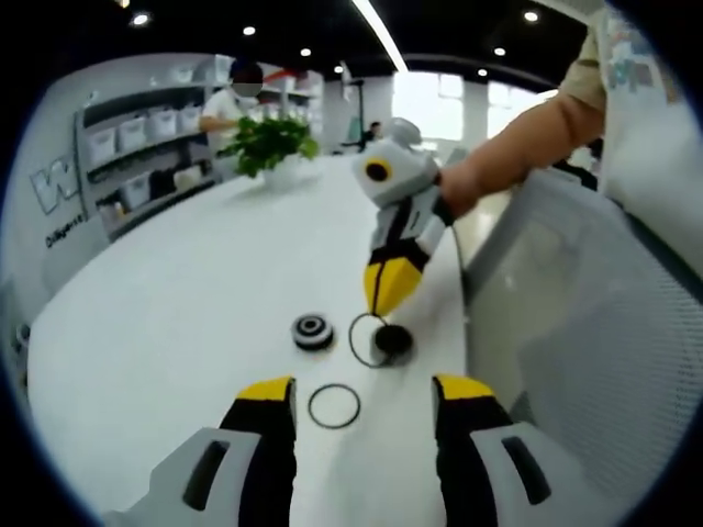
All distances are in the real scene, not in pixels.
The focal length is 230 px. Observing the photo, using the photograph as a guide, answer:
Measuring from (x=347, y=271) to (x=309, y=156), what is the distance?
62.9 centimetres

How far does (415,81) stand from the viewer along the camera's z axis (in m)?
3.669

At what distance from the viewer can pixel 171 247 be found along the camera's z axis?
444 millimetres

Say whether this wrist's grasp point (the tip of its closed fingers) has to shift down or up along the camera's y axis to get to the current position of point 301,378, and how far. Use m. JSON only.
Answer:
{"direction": "down", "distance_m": 0.042}

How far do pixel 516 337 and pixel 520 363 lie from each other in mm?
32

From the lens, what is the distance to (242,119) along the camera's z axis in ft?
2.049

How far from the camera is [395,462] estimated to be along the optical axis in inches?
5.13

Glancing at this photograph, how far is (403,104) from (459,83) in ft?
4.512

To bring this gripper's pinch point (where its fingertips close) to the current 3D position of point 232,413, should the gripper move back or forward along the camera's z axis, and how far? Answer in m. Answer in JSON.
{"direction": "back", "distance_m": 0.047}

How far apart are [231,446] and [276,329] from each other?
0.206 meters

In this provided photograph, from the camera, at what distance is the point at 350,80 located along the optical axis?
62.65 inches

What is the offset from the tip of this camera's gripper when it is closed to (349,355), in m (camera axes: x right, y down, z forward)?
(-0.013, 0.026, 0.105)

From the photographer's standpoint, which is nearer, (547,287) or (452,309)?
(547,287)

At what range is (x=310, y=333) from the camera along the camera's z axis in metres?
0.219

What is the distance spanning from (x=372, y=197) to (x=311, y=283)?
0.148 m

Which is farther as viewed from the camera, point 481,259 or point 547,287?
point 481,259

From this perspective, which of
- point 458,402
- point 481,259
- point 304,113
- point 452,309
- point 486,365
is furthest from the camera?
point 304,113

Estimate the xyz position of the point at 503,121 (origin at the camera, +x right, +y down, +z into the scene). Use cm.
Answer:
(307.1, -317.1, 352.3)

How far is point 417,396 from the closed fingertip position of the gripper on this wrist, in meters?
0.095

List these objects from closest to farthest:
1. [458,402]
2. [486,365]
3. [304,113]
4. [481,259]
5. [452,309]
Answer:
[458,402] < [486,365] < [452,309] < [481,259] < [304,113]

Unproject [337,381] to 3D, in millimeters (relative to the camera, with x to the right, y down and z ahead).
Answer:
(-20, 101, 196)

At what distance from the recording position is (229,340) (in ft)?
0.751

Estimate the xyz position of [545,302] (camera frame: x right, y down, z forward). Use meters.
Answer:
(0.193, 0.034, 0.185)

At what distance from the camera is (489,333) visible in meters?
0.252

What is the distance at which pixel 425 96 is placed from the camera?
3.788 metres

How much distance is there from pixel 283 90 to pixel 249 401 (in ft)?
12.289

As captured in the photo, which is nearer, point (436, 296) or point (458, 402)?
point (458, 402)
